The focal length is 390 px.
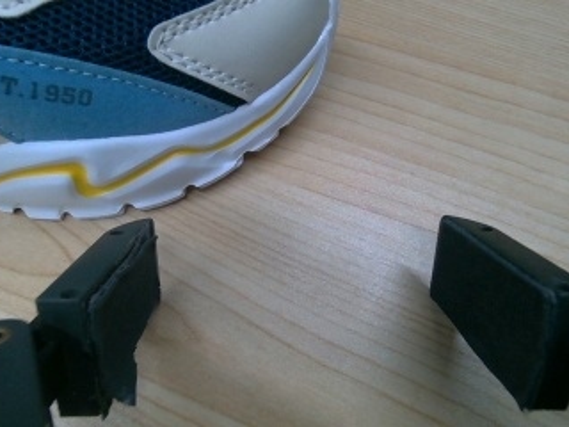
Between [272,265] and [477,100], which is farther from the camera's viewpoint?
[477,100]

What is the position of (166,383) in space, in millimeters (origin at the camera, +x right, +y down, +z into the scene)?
(-29, 42, 94)

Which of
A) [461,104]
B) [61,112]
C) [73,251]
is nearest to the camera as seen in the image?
[61,112]

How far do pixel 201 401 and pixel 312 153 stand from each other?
0.264 feet

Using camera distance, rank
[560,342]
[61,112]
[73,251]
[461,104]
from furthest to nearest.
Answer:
[461,104]
[73,251]
[61,112]
[560,342]

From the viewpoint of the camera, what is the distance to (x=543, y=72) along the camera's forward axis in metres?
0.153

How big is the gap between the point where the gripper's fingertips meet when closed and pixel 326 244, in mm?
10

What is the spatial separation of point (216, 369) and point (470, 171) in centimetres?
9.9

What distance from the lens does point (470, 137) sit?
135mm

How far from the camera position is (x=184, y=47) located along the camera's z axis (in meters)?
0.092

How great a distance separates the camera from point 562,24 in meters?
0.167

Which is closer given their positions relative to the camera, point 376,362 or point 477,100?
point 376,362

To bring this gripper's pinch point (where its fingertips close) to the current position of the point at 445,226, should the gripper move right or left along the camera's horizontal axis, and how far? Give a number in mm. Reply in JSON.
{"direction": "right", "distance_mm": 32}

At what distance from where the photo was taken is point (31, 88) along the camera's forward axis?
0.271 feet

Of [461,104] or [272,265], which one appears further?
[461,104]

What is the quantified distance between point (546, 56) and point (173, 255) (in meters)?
0.162

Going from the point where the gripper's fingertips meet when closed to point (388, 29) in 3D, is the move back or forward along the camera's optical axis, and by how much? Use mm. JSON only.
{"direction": "forward", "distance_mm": 50}

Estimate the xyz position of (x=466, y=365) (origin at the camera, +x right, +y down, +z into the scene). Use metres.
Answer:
(0.046, 0.038, 0.100)

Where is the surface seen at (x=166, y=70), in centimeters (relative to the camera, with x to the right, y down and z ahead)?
(-2.9, -3.5, 9.3)

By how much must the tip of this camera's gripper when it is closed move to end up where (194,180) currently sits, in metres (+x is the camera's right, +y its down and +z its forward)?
(-0.030, -0.016, 0.002)

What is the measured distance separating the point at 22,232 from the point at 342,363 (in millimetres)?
99

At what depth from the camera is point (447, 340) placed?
10.2cm

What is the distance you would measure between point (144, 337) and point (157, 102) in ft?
0.198

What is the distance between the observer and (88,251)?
0.240 ft

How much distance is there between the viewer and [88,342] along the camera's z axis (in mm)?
59

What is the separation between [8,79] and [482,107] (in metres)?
0.146

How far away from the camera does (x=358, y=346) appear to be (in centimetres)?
10.1
